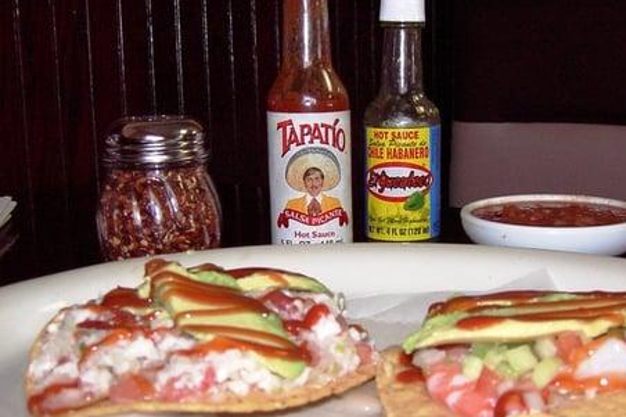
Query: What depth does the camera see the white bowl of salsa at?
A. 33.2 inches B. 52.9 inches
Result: A. 33.2 inches
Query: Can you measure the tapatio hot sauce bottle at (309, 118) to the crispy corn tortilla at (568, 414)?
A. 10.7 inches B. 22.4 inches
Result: A. 10.7 inches
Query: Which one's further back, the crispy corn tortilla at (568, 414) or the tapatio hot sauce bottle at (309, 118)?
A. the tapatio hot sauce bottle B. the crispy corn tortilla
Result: A. the tapatio hot sauce bottle
